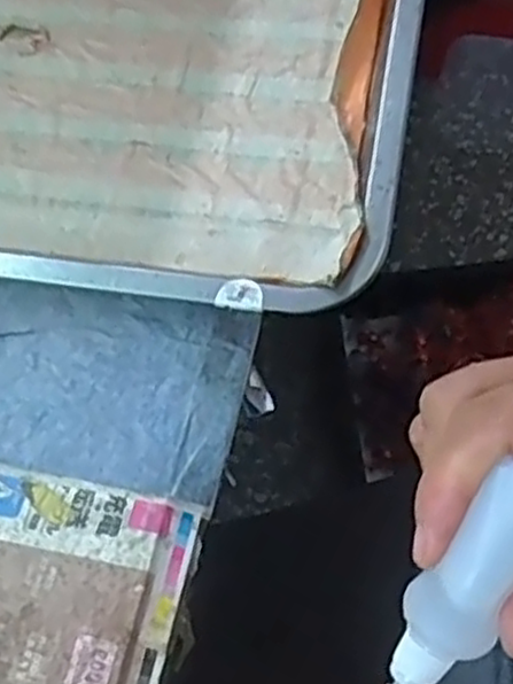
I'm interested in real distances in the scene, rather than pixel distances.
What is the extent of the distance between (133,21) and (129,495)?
0.255 meters

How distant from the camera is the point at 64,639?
0.307m

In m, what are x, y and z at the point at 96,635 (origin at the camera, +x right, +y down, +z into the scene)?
(-0.060, 0.110, 0.307)

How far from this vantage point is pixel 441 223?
3.924 feet

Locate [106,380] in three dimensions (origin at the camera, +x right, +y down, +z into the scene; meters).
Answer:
(-0.063, 0.017, 0.353)

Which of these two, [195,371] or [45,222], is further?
[45,222]

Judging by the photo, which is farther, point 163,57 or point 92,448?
point 163,57

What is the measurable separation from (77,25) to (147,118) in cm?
7.5

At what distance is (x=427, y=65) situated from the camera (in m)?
1.297

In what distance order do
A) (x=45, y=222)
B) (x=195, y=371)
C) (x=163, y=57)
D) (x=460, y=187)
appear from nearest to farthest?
(x=195, y=371) < (x=45, y=222) < (x=163, y=57) < (x=460, y=187)

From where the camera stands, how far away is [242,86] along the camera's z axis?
41.9 centimetres

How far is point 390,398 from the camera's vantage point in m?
1.041

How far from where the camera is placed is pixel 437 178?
1.211m

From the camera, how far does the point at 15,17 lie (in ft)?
1.487

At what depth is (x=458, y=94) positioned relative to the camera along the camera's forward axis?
1.334 meters

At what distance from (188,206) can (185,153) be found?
32 mm

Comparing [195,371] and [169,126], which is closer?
[195,371]

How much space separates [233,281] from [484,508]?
0.159m

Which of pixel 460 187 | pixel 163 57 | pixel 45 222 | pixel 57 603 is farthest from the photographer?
pixel 460 187

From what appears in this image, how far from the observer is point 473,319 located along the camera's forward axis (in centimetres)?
106.1

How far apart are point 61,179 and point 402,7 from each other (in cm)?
18.0

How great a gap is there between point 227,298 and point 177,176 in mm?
85

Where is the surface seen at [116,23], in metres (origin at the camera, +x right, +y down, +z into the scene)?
(-0.072, -0.164, 0.447)
